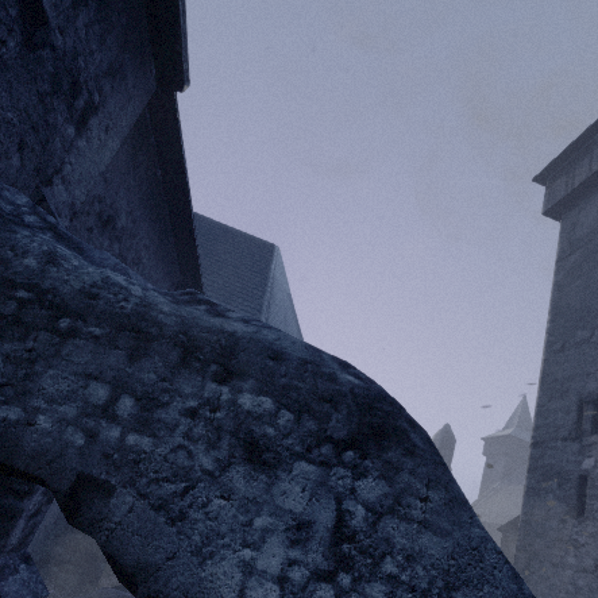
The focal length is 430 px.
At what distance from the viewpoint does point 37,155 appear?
3.61 meters

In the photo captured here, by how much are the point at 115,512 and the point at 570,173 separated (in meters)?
15.1

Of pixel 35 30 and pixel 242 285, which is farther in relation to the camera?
pixel 242 285

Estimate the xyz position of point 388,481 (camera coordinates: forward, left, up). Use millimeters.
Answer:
(1747, -366, -760)

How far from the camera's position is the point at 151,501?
5.31ft

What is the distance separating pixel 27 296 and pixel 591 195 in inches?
560

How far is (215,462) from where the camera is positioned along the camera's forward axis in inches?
67.5

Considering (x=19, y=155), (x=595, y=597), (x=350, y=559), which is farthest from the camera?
(x=595, y=597)

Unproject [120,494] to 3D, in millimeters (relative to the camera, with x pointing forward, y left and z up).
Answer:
(1619, 702, -772)

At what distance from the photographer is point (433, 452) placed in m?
1.86

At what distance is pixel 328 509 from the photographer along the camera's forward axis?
1679 mm

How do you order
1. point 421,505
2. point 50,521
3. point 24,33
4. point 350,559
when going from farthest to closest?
1. point 50,521
2. point 24,33
3. point 421,505
4. point 350,559

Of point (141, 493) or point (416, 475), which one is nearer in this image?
point (141, 493)

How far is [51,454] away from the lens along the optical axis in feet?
5.45

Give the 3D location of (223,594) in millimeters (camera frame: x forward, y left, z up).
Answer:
(1503, 281, -1093)

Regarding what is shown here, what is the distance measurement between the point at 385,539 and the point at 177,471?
0.87m

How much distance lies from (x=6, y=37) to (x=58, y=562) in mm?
8969

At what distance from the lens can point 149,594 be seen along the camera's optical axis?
1.48 meters

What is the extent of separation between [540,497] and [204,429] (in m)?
10.2

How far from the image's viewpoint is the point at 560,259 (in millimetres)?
12489

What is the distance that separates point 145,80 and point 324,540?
16.7 ft

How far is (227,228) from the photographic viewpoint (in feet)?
57.1

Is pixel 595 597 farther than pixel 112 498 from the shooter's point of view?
Yes
